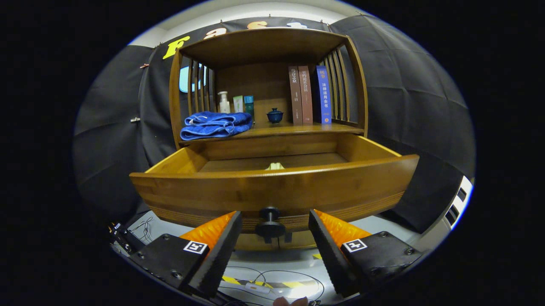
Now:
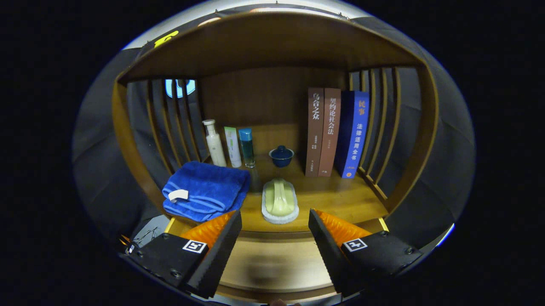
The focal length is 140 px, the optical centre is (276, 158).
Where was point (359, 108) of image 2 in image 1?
[321, 74]
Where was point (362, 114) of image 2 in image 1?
[324, 78]
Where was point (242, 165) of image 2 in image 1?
hidden
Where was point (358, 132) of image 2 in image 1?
[324, 88]
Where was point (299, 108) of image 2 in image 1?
[286, 87]
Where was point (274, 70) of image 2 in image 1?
[267, 64]
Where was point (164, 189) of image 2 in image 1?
[187, 118]
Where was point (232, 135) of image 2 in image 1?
[239, 101]
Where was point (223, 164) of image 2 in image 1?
hidden
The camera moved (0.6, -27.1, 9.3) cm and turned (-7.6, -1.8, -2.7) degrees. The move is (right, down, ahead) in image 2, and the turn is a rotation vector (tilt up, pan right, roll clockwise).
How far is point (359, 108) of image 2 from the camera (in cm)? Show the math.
Same point in image 1: (321, 74)
Lens distortion: too large to triangulate
Depth ~ 26.0 cm
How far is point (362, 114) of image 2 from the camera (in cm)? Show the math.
Same point in image 1: (324, 78)
Lens distortion: too large to triangulate
Depth ~ 26.6 cm
